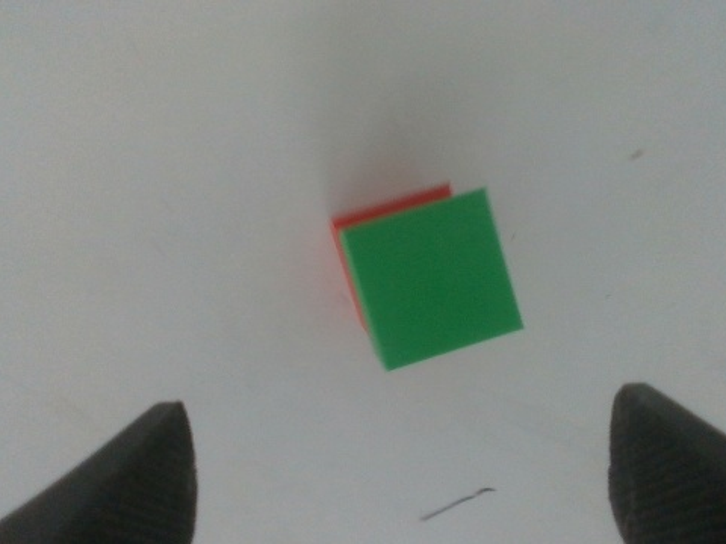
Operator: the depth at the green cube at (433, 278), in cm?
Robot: 22.4
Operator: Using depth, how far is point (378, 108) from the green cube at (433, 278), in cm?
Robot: 12.8
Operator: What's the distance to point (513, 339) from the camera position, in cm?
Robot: 32.7
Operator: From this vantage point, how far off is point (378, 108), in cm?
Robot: 32.3
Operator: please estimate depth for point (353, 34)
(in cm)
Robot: 32.0
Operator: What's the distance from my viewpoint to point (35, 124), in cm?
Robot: 31.3
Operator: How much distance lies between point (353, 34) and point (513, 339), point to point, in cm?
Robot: 16.3
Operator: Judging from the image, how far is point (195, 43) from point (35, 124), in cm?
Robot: 8.0
